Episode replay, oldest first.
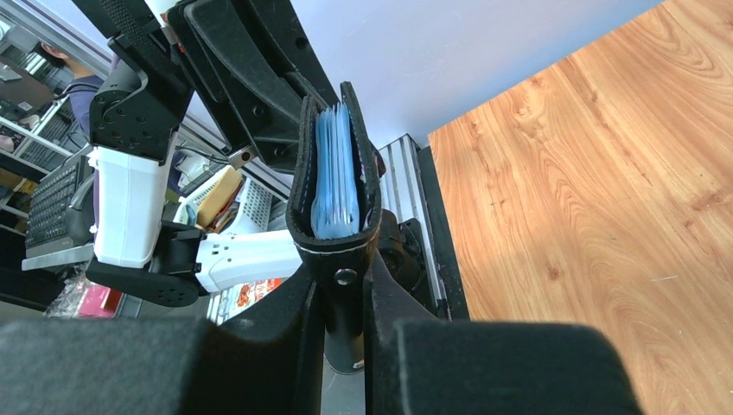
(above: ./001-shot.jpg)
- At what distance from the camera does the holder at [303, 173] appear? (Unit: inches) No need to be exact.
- 4 inches
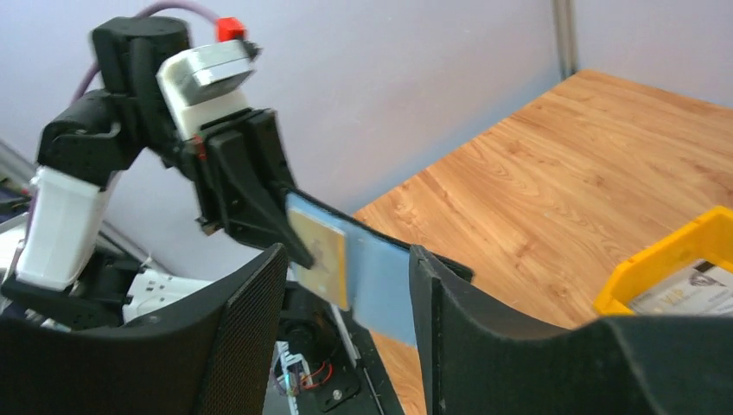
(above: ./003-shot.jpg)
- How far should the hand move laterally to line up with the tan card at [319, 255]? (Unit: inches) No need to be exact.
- 1 inch to the left
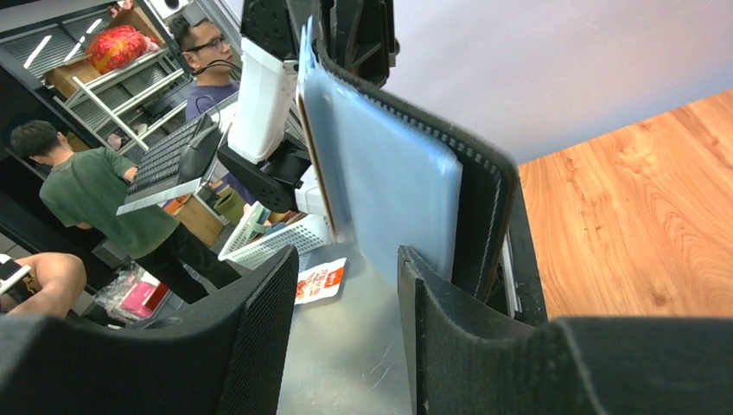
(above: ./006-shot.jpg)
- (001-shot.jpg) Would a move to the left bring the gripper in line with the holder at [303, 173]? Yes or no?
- yes
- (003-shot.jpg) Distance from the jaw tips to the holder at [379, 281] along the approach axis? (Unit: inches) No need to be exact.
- 2 inches
